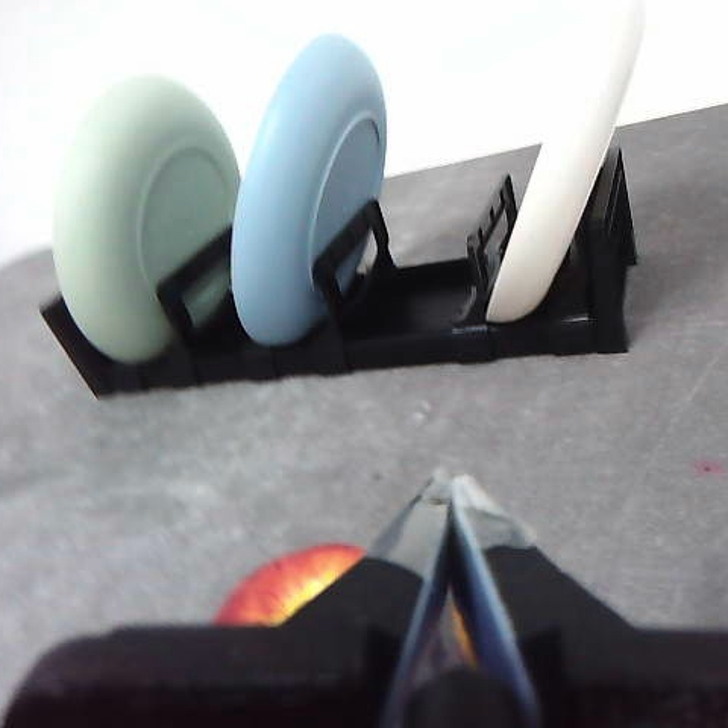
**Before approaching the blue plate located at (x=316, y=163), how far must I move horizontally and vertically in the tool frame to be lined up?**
Left by 7cm, up by 4cm

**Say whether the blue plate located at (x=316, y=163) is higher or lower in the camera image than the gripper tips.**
Higher

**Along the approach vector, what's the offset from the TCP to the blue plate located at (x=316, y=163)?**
About 27cm

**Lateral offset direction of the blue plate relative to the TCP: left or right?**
Left

